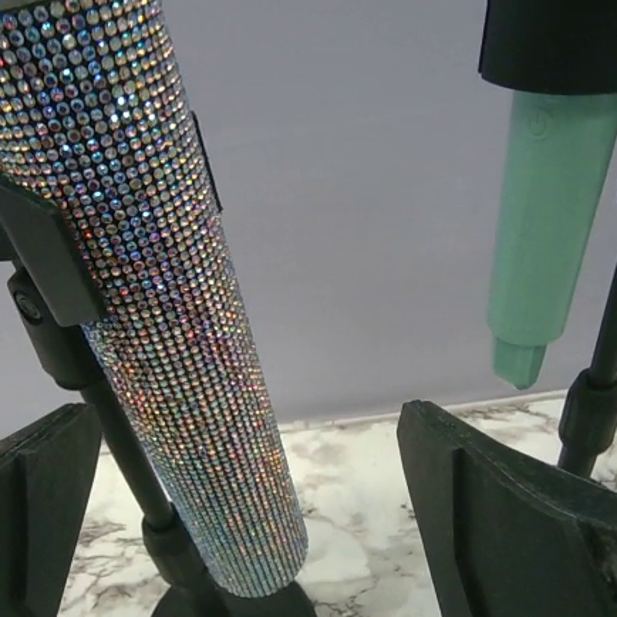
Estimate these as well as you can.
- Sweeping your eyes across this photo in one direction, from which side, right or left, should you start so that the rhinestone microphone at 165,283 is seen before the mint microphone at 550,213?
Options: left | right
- left
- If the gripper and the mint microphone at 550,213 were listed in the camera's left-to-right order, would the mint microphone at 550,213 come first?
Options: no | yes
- no
